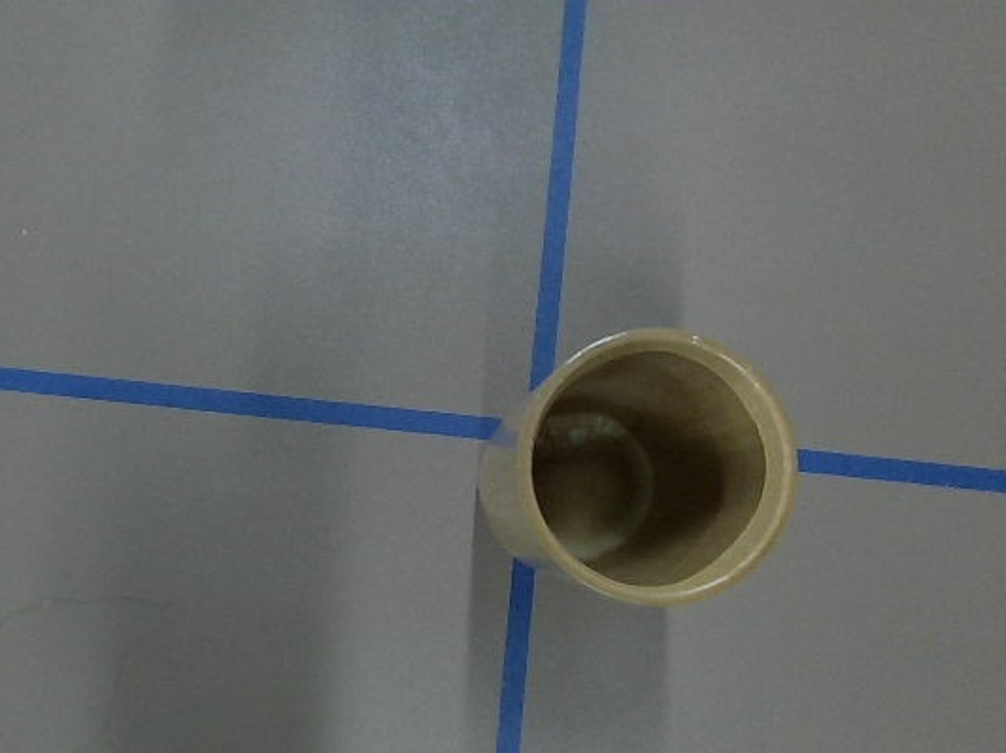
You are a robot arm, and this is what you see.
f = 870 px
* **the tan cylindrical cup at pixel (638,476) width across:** 8.6 cm.
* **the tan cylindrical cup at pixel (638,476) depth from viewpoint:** 37.7 cm.
